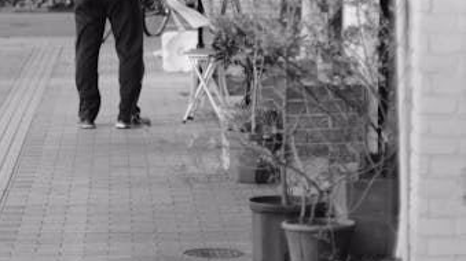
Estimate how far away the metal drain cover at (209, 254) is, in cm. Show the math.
Edges: (183, 254), (243, 254)
Physical size ≈ 28.2 cm
Apparent size = 243 − 183 = 60 px
Focal length ≈ 1870 px
Distance from the camera = focal length × physical size ÷ apparent size = 1870 × 28.2 ÷ 60 = 878.9 cm
